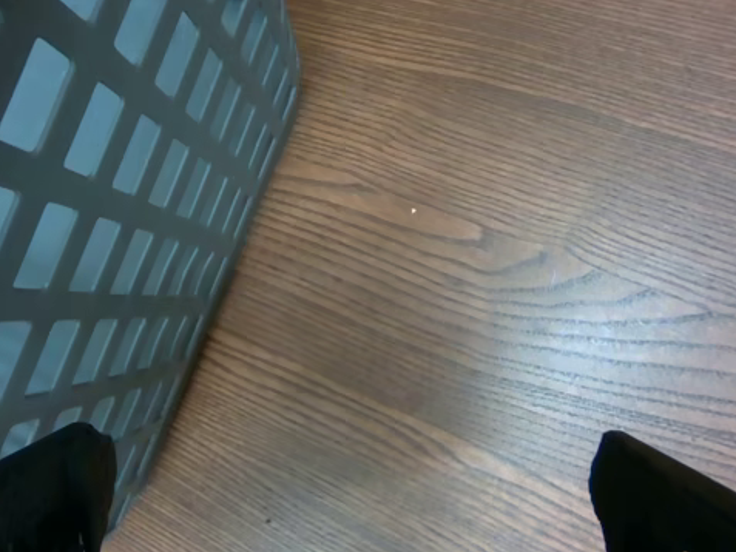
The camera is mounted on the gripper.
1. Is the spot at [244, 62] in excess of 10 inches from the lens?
no
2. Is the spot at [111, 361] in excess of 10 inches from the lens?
no
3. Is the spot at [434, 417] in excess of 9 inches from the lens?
yes
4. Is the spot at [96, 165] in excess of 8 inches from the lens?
no
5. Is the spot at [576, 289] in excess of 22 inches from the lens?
no
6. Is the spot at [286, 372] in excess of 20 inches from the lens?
no
